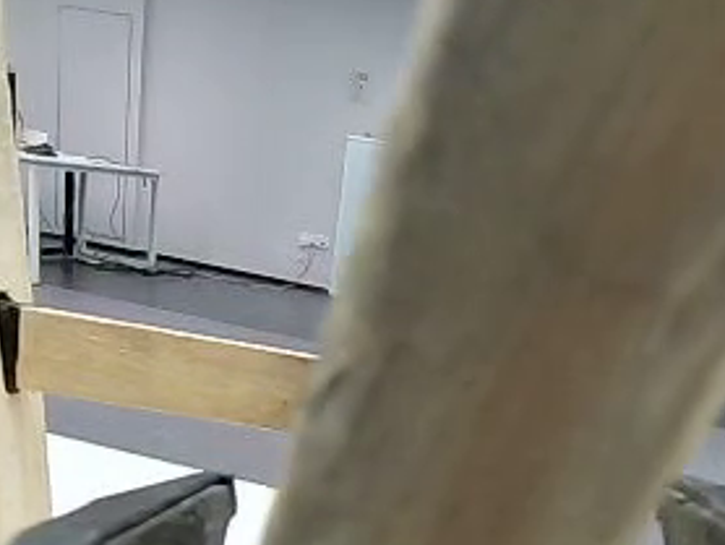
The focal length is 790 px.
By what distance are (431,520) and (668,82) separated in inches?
1.55

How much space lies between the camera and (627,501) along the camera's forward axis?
0.065 m

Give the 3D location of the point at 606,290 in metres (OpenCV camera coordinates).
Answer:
(0.019, 0.001, 0.062)

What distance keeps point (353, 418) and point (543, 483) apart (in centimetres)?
1.7

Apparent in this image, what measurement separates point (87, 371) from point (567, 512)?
182mm

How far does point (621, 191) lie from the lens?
2.41 inches

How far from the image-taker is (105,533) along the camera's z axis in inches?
3.05

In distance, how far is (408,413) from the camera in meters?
0.066

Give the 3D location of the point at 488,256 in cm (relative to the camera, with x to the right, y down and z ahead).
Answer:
(1.0, -0.1, 6.3)

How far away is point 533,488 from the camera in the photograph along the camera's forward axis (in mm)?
65

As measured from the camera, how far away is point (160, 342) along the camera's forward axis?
227 mm

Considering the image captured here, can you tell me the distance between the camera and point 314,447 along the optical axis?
0.069 meters

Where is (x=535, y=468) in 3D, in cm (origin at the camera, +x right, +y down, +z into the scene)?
(1.5, 1.6, 6.5)

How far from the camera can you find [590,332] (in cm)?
6.2

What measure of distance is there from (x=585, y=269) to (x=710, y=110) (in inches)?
0.56

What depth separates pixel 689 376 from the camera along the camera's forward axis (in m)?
0.063
